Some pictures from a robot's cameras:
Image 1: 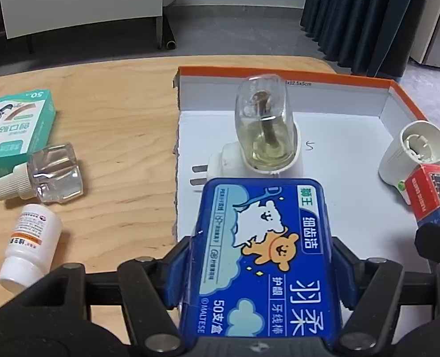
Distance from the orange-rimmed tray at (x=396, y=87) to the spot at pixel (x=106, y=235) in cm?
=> about 30.9 centimetres
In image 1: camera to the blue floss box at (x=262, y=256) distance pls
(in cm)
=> about 12.3 centimetres
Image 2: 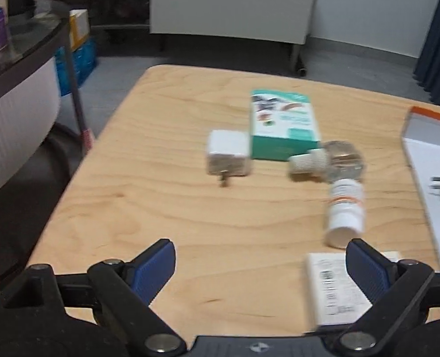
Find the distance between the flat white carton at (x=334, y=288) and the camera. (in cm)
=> about 20.5 centimetres
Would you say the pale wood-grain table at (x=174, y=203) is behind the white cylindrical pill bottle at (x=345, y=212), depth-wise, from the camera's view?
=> yes
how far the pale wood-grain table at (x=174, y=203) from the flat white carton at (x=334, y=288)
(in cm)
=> about 15.4 centimetres
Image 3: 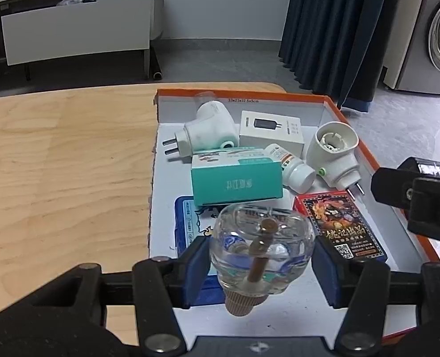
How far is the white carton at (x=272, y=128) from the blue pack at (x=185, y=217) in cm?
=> about 17.6 centimetres
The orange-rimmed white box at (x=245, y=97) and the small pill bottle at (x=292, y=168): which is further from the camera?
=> the orange-rimmed white box
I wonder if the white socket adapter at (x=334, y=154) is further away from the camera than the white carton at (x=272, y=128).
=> no
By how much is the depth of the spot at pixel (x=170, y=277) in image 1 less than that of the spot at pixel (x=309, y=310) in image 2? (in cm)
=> 11.6 centimetres
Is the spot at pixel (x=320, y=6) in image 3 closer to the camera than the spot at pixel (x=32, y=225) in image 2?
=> no
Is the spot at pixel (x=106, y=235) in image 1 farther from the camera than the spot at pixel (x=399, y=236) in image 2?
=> no
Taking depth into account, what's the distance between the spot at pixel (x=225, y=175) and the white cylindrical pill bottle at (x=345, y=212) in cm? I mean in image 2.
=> about 11.7 centimetres
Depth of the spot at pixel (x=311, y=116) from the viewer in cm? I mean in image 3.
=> about 43.8 centimetres
